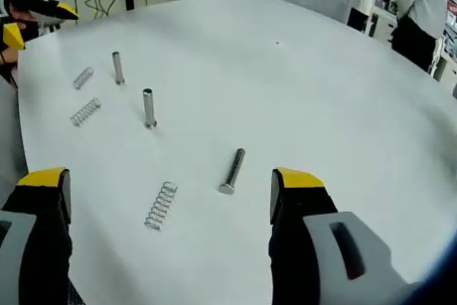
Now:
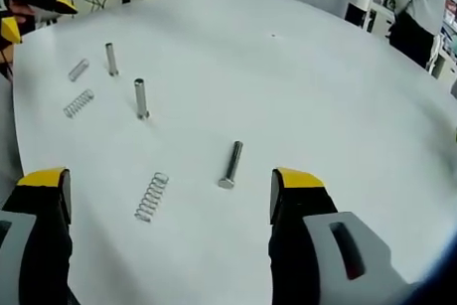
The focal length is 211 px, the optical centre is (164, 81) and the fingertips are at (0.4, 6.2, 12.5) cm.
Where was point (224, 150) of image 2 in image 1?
[226, 158]
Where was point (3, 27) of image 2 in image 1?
[5, 33]
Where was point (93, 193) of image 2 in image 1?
[97, 199]
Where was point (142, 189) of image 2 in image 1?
[151, 198]
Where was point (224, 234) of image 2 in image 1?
[225, 240]
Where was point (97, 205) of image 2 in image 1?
[100, 210]
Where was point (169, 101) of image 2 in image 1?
[174, 109]
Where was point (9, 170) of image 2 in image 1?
[14, 175]
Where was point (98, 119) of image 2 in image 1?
[105, 128]
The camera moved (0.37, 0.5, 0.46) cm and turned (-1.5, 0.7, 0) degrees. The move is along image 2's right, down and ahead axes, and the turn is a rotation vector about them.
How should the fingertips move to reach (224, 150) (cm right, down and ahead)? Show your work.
Match in image 1: (226, 158)
Lens distortion: small
With the camera's turn undone = (226, 158) rotated by (1.5, -0.7, 0) degrees = (223, 152)
Shift in y = 152 - 150 = 2 px, too small to triangulate
Depth ≈ 23.1 cm
Right of the camera ≈ 7.1 cm
Down from the camera ≈ 8.2 cm
Offset = (right, down, depth) - fingertips = (7.1, 8.2, 23.1) - (0.4, 6.2, 12.5) = (6.7, 2.0, 10.6) cm
Would closing now pinch that exact spot? no
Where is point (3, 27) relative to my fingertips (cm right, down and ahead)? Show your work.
Match in image 1: (5, 33)
Lens distortion: too large to triangulate
Depth ≈ 21.2 cm
Right of the camera ≈ -21.2 cm
Down from the camera ≈ -7.1 cm
Offset = (right, down, depth) - fingertips = (-21.2, -7.1, 21.2) - (0.4, 6.2, 12.5) = (-21.6, -13.3, 8.7) cm
Would closing now pinch that exact spot? no
